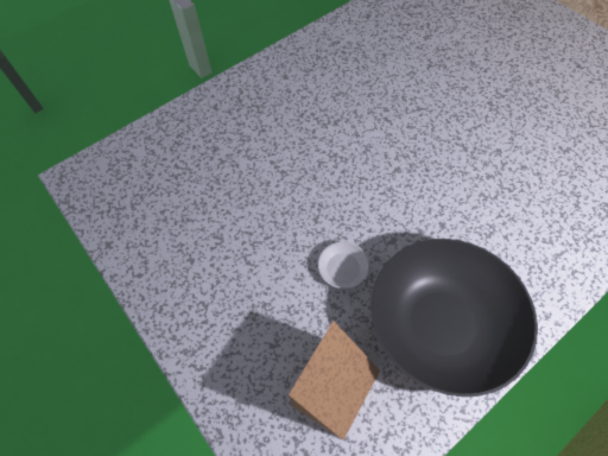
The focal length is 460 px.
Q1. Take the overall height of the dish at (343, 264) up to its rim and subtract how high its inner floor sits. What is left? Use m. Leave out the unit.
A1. 0.010

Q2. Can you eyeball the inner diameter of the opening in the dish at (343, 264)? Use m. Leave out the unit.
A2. 0.058

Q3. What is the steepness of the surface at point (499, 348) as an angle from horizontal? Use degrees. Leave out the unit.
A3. 41

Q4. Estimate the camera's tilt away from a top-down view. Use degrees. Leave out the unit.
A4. 29

